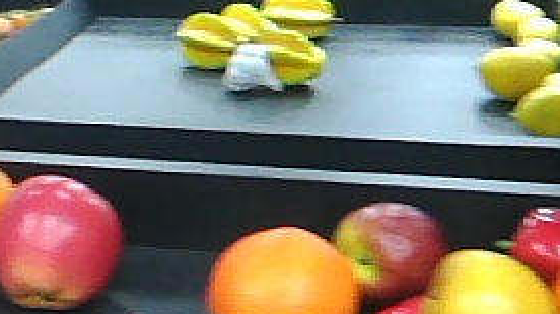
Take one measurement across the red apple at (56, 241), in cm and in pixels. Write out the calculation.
Real size ~ 9.3 cm
Edge pixels: (38, 306), (75, 179)
Size in pixels = sqrt((75 - 38)**2 + (306 - 179)**2) = 132 px
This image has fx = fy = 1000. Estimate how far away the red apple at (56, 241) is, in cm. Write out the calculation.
Depth = focal length * real size / size in pixels = 1000 * 9.3 / 132 = 70.5 cm
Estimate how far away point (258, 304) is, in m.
0.62
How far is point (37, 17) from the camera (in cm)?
151.2
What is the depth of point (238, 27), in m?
1.34
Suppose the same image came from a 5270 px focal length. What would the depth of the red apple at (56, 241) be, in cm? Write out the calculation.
Depth = focal length * real size / size in pixels = 5270 * 9.3 / 132 = 371.3 cm
